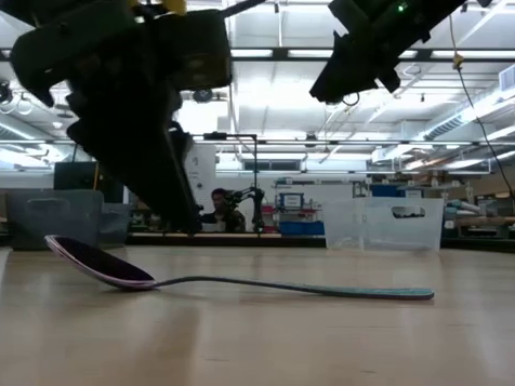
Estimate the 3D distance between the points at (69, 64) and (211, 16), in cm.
11.0
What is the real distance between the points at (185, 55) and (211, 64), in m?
0.021
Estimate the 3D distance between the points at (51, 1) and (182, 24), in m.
0.083
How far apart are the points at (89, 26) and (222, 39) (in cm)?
9.8
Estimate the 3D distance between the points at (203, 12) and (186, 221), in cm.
13.4
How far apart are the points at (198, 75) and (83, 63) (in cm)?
10.1
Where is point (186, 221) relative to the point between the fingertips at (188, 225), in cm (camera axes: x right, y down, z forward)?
0.2, -0.5, -2.5
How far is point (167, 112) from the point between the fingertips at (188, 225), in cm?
7.0
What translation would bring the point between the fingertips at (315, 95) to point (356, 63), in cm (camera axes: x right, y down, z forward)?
3.4, -2.1, -6.3
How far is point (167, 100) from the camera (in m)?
0.192
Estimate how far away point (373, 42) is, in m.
0.371
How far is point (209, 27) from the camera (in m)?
0.223
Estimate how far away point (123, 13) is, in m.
0.146
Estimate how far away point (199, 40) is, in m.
0.221
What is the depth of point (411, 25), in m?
0.396
